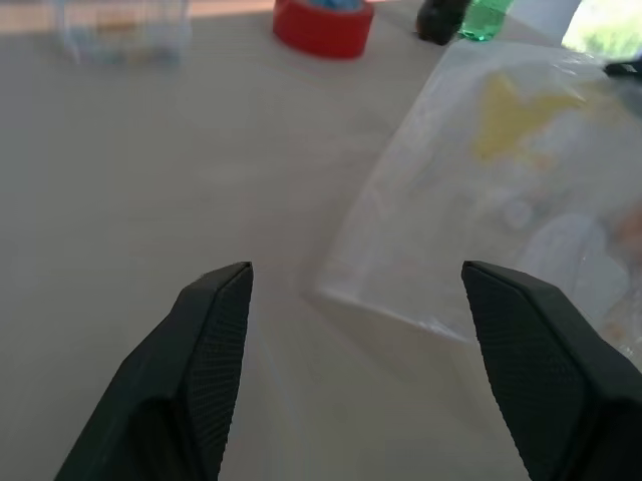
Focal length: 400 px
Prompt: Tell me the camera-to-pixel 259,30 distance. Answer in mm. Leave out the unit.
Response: 429

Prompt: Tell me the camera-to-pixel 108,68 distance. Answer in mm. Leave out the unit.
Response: 310

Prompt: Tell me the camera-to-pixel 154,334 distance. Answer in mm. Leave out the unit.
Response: 66

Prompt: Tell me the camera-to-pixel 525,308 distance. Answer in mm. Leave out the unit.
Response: 74

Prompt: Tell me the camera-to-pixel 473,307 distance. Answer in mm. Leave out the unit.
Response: 97

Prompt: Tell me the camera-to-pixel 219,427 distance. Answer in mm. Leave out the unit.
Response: 71

